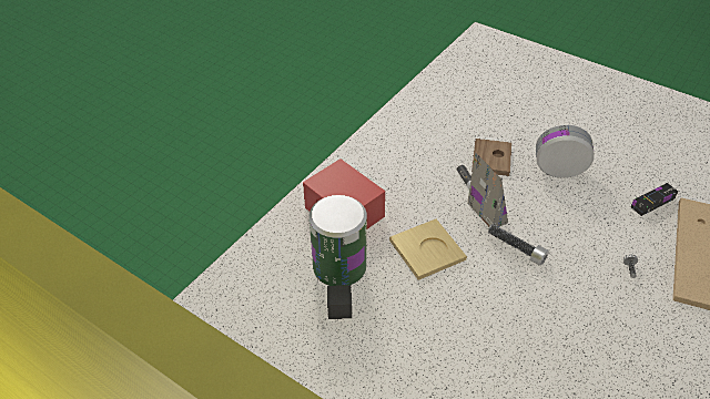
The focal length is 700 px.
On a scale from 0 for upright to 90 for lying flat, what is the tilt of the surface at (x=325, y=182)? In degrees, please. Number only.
90
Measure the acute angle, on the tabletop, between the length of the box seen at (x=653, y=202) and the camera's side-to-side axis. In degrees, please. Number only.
30
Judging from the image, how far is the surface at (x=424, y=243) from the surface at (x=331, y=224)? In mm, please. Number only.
176
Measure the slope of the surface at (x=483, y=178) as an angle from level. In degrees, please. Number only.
90
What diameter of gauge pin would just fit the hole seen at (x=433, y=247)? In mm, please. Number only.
39
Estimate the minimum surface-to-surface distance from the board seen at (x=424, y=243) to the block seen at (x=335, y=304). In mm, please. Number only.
95
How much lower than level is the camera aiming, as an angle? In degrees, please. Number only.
45
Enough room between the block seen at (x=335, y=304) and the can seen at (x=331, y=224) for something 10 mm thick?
yes
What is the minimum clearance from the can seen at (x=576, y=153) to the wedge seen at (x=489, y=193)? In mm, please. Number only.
100
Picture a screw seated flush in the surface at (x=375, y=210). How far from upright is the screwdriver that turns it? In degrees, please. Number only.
90
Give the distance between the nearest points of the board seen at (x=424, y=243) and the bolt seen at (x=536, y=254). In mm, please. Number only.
50
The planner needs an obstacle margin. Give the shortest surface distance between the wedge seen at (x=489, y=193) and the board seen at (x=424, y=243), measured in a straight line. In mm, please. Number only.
63
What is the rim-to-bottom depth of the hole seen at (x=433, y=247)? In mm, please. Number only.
3
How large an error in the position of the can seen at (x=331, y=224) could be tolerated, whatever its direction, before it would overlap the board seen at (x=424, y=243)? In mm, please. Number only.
48
